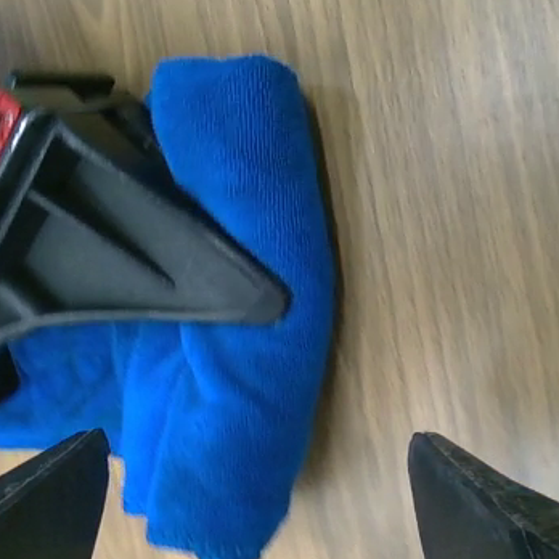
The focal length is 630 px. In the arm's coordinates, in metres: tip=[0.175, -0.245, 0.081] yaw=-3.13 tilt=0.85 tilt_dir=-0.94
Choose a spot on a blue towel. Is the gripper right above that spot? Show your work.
Blue towel: at (204, 408)
Spot straight below the gripper: (375, 384)
Gap right in the image ~ -0.037 m
Gap up in the image ~ -0.004 m
Image right, in the arm's axes = (cos(yaw), sin(yaw)) = (cos(-3.13), sin(-3.13)) = (-1.000, -0.012)
Image up, in the arm's axes = (-sin(yaw), cos(yaw)) = (0.012, -1.000)
Move = gap right * image right + gap up * image up = -0.037 * (-1.000, -0.012) + (-0.004) * (0.012, -1.000) = (0.037, 0.004) m
Goal = tip + move = (0.175, -0.245) + (0.037, 0.004) = (0.212, -0.241) m
Length of the move = sqrt(0.037**2 + 0.004**2) = 0.037 m
Lined up (within 0.02 m)? 0.037 >= 0.02, so no
